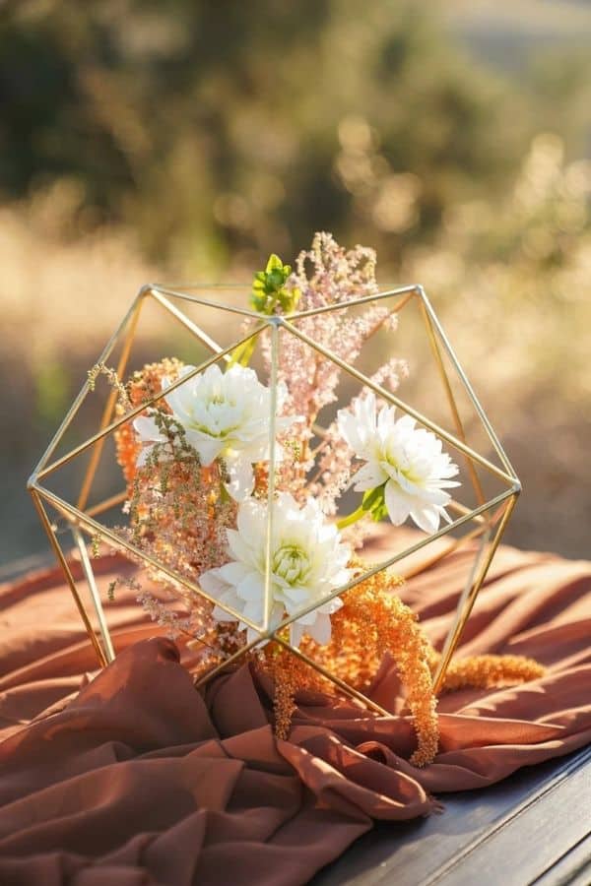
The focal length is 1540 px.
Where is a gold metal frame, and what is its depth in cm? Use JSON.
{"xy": [288, 324], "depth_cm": 79.1}
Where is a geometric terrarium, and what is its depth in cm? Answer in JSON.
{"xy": [277, 478], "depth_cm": 83.8}
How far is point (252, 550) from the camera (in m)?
0.79
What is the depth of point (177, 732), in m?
0.84
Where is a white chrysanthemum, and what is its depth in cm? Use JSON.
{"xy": [220, 422], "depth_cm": 79.4}
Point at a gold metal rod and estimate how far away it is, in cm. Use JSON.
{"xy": [272, 475], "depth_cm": 75.5}
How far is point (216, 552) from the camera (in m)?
0.81
